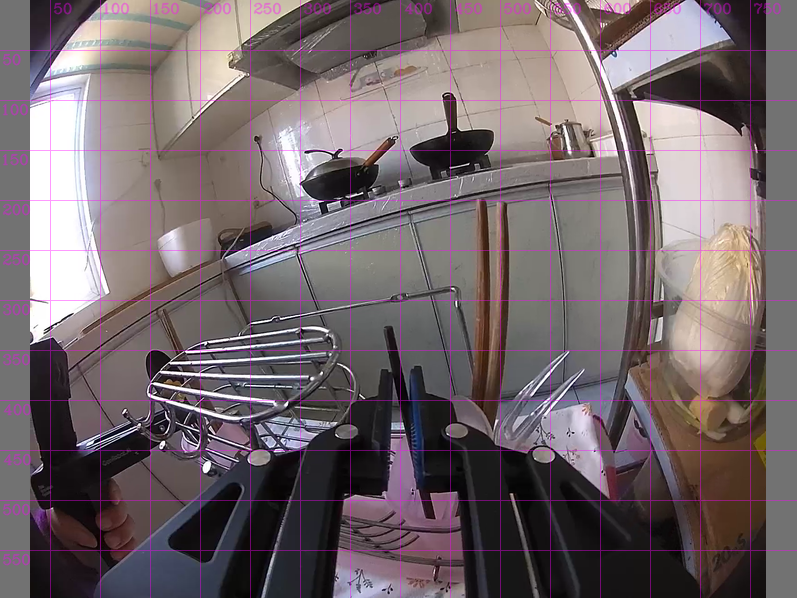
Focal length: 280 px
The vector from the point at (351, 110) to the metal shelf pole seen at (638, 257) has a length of 1.396 m.
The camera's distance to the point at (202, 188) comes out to 1.426 m.
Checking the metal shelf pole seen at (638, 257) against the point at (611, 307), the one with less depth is the metal shelf pole seen at (638, 257).
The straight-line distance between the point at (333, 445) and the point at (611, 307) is 0.948 m.
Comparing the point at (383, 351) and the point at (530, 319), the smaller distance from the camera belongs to the point at (530, 319).
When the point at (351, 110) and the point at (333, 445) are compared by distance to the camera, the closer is the point at (333, 445).
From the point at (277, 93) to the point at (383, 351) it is 1.422 m.
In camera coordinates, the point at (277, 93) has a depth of 1.099 m.
